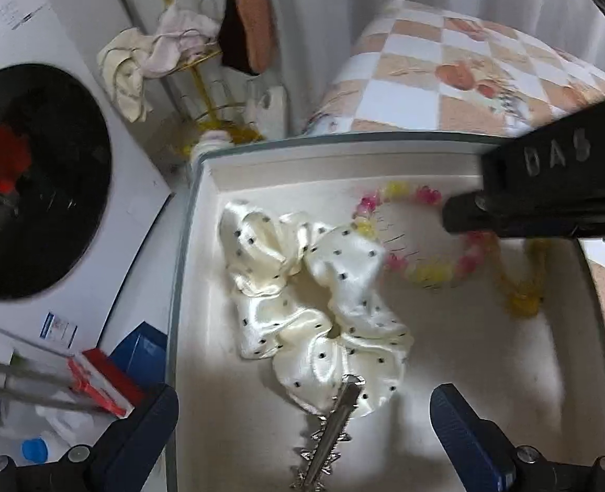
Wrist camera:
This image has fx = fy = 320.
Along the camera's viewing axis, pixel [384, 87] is 26.0 cm out.
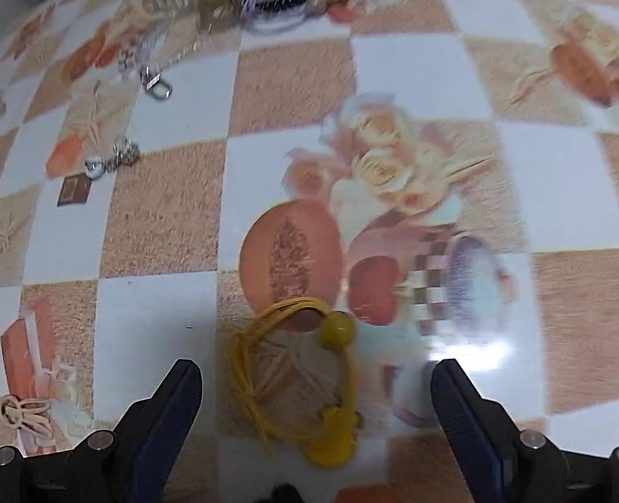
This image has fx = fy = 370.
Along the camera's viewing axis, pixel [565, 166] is 14.1 cm out.
